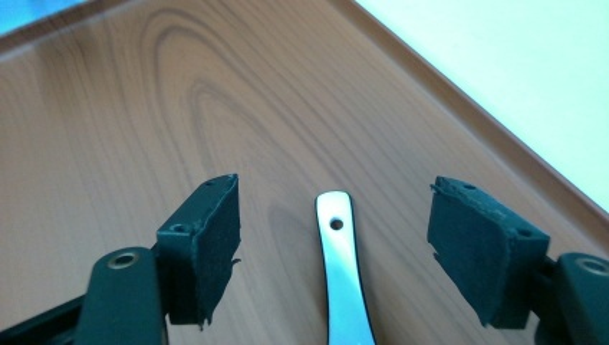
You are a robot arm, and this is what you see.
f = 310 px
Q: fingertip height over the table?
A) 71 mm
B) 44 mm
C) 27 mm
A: B
